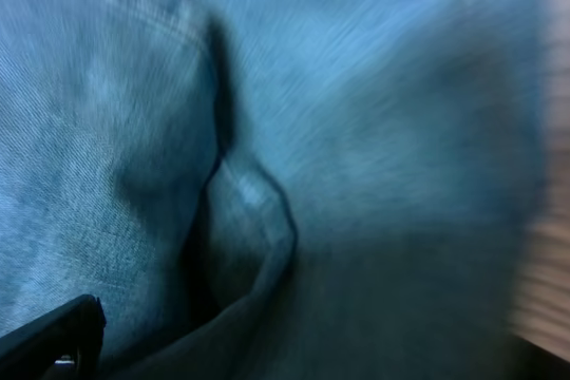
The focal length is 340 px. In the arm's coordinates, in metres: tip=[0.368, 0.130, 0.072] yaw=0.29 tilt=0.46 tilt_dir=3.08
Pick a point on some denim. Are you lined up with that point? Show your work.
Denim: at (251, 164)
Spot straight below the gripper: (322, 234)
Error right in the picture ≈ -0.036 m
Error up in the picture ≈ 0.027 m
Picture right, in the arm's axes = (cos(yaw), sin(yaw)) = (cos(0.29), sin(0.29)) = (0.958, 0.286)
Picture up, in the arm's axes = (-sin(yaw), cos(yaw)) = (-0.286, 0.958)
Move = error right × picture right + error up × picture up = -0.036 × (0.958, 0.286) + 0.027 × (-0.286, 0.958) = (-0.042, 0.016) m
New position = tip + move = (0.368, 0.130) + (-0.042, 0.016) = (0.326, 0.146) m
Distance to move = √((-0.042)² + 0.016²) = 0.045 m
Lined up (within 0.02 m)? 0.045 ≥ 0.02, so no
